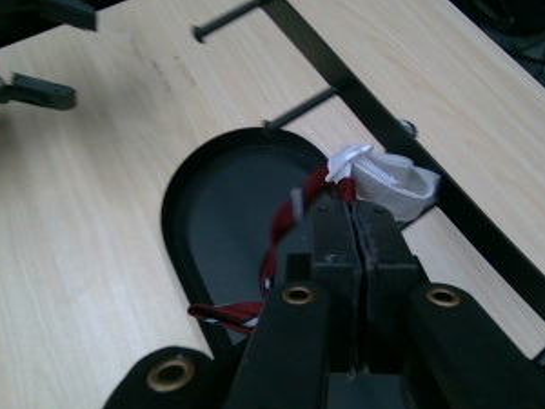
### What is the distance between the surface at (59, 391) and the surface at (351, 282), measured point to point?
12.8 inches or so.

### What is the depth value of the surface at (427, 399)?
The surface at (427, 399) sits about 2.4 inches away.

### what depth is the surface at (82, 224) at
Maybe 14.7 inches.

### distance camera the surface at (396, 284)
It's about 2.9 inches away.

### How far away does the surface at (351, 282) sit from the point where this was shot?
It's roughly 2.9 inches from the lens.

### Along the viewing direction, how far away is the surface at (453, 268)?
I'd say 12.7 inches.

### What distance is the surface at (35, 282) from the camera at?
Close to 14.0 inches.

